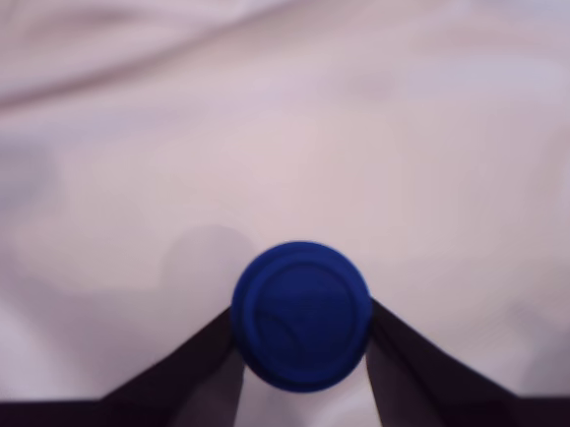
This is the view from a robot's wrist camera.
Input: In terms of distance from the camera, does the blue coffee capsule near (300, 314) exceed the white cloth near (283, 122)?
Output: no
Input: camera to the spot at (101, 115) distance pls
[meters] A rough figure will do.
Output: 0.18 meters
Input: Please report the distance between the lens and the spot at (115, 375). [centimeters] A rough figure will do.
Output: 16 centimeters
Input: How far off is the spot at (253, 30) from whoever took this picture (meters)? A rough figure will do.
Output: 0.20 meters
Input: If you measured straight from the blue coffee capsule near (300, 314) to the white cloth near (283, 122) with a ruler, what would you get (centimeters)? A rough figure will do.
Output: 11 centimeters
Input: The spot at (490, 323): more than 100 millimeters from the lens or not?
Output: yes
